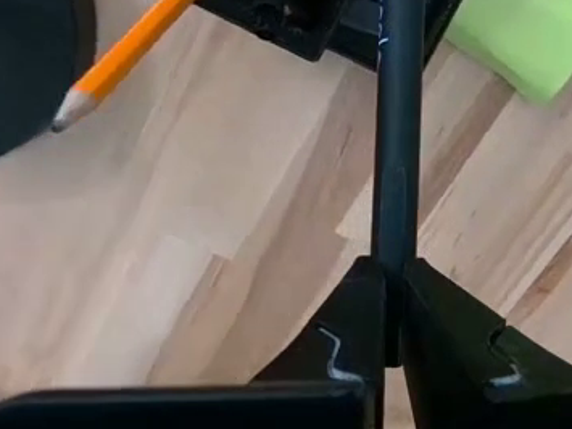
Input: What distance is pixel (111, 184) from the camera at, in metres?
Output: 0.313
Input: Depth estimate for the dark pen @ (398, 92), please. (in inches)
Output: 3.9
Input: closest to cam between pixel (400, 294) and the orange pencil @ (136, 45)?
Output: pixel (400, 294)
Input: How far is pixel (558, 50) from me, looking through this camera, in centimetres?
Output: 25.1
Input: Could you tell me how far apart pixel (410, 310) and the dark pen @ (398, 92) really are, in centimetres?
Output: 4.2
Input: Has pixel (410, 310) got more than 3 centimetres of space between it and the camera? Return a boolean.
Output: true
